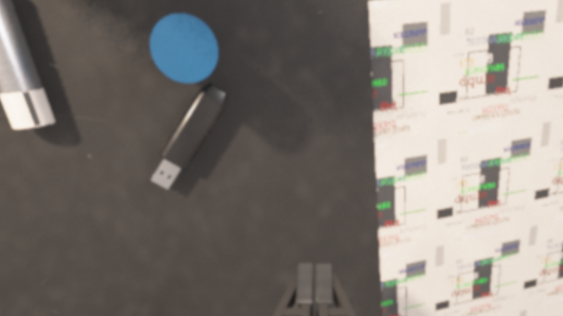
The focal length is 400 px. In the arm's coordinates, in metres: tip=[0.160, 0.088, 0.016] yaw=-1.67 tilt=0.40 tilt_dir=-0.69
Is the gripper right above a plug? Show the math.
Plug: at (191, 133)
Where the gripper would land: (286, 207)
Gap right in the image ≈ -0.042 m
Gap up in the image ≈ 0.042 m
Image right, in the arm's axes = (cos(yaw), sin(yaw)) = (cos(-1.67), sin(-1.67)) = (-0.099, -0.995)
Image up, in the arm's axes = (-sin(yaw), cos(yaw)) = (0.995, -0.099)
Move = gap right × image right + gap up × image up = -0.042 × (-0.099, -0.995) + 0.042 × (0.995, -0.099) = (0.046, 0.038) m
Goal = tip + move = (0.160, 0.088) + (0.046, 0.038) = (0.206, 0.126) m
Distance to move = √(0.046² + 0.038²) = 0.060 m
Lined up (within 0.02 m)? 0.060 ≥ 0.02, so no
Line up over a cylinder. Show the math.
Cylinder: at (184, 48)
Where the gripper would land: (286, 207)
Gap right in the image ≈ -0.039 m
Gap up in the image ≈ 0.076 m
Image right, in the arm's axes = (cos(yaw), sin(yaw)) = (cos(-1.67), sin(-1.67)) = (-0.099, -0.995)
Image up, in the arm's axes = (-sin(yaw), cos(yaw)) = (0.995, -0.099)
Move = gap right × image right + gap up × image up = -0.039 × (-0.099, -0.995) + 0.076 × (0.995, -0.099) = (0.079, 0.031) m
Goal = tip + move = (0.160, 0.088) + (0.079, 0.031) = (0.239, 0.119) m
Distance to move = √(0.079² + 0.031²) = 0.085 m
Lined up already (within 0.02 m)? 0.085 ≥ 0.02, so no
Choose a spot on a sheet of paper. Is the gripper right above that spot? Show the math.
Sheet of paper: at (523, 186)
Where the gripper would land: (286, 207)
Gap right in the image ≈ 0.141 m
Gap up in the image ≈ 0.002 m
Image right, in the arm's axes = (cos(yaw), sin(yaw)) = (cos(-1.67), sin(-1.67)) = (-0.099, -0.995)
Image up, in the arm's axes = (-sin(yaw), cos(yaw)) = (0.995, -0.099)
Move = gap right × image right + gap up × image up = 0.141 × (-0.099, -0.995) + 0.002 × (0.995, -0.099) = (-0.012, -0.140) m
Goal = tip + move = (0.160, 0.088) + (-0.012, -0.140) = (0.148, -0.052) m
Distance to move = √((-0.012)² + (-0.140)²) = 0.141 m
Lined up (within 0.02 m)? 0.141 ≥ 0.02, so no
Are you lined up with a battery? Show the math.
Battery: at (6, 51)
Where the gripper would land: (286, 207)
Gap right in the image ≈ -0.102 m
Gap up in the image ≈ 0.074 m
Image right, in the arm's axes = (cos(yaw), sin(yaw)) = (cos(-1.67), sin(-1.67)) = (-0.099, -0.995)
Image up, in the arm's axes = (-sin(yaw), cos(yaw)) = (0.995, -0.099)
Move = gap right × image right + gap up × image up = -0.102 × (-0.099, -0.995) + 0.074 × (0.995, -0.099) = (0.084, 0.094) m
Goal = tip + move = (0.160, 0.088) + (0.084, 0.094) = (0.244, 0.182) m
Distance to move = √(0.084² + 0.094²) = 0.126 m
Lined up (within 0.02 m)? 0.126 ≥ 0.02, so no
